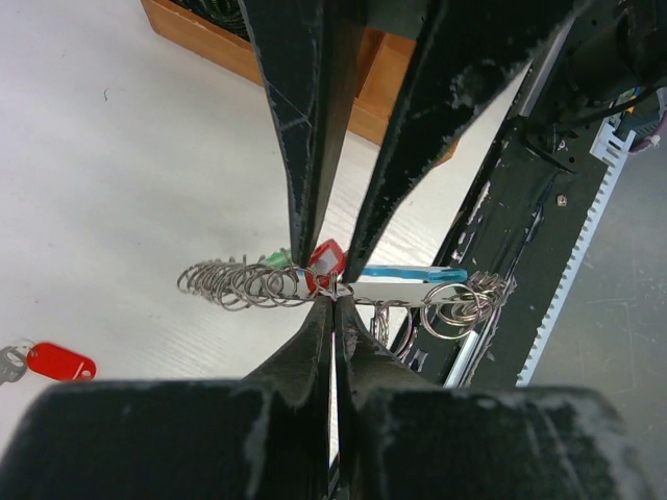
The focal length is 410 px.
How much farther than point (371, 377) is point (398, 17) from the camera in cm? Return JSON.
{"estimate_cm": 3.6}
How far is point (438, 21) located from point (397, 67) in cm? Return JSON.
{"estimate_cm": 32.9}
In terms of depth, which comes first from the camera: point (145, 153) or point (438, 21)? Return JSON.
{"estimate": "point (438, 21)"}
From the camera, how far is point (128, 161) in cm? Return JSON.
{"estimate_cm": 32.0}
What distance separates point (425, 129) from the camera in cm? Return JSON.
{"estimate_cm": 8.3}
